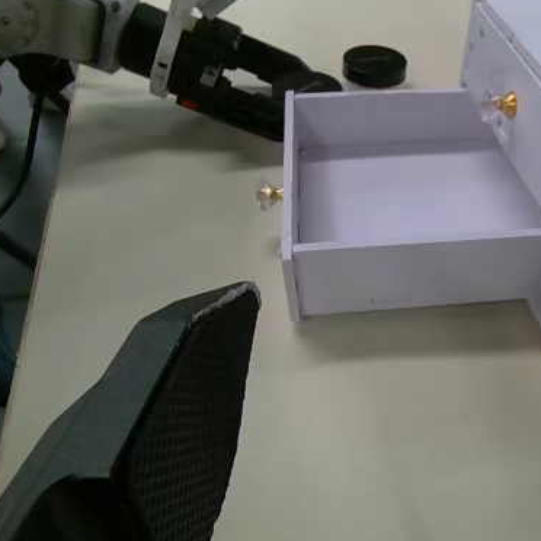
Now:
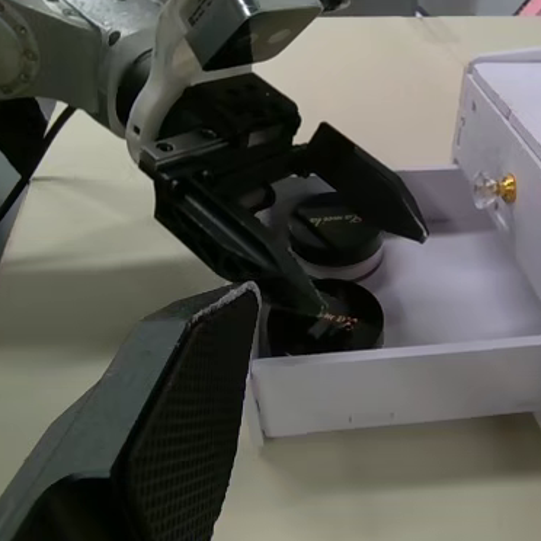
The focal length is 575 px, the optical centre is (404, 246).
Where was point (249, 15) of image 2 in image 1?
moved
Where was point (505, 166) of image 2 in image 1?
[507, 84]
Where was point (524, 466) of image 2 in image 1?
[518, 342]
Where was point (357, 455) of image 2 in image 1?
[377, 331]
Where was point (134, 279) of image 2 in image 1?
[177, 190]
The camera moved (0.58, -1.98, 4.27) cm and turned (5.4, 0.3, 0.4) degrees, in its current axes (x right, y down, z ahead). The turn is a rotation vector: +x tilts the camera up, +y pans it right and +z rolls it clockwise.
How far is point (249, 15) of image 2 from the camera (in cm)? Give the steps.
Match in image 1: it moved, so can't triangulate
Depth ≈ 17.8 cm
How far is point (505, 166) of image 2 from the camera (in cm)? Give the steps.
Match in image 1: (507, 84)
Lens distortion: small
Without the rotation = (507, 84) rotated by (-5.4, -0.3, -0.4) degrees = (501, 141)
Disparity in y = 141 - 166 = -25 px
Pixels from centre = 141 - 246 = -105 px
Depth = (focal length · move down - pixels from centre · move ahead) / disparity = (575 · (-1.98) - (-105) · 4.27) / (-25) = (-1138.5 - (-448.35)) / (-25) = -690.15 / (-25) = 27.6 cm
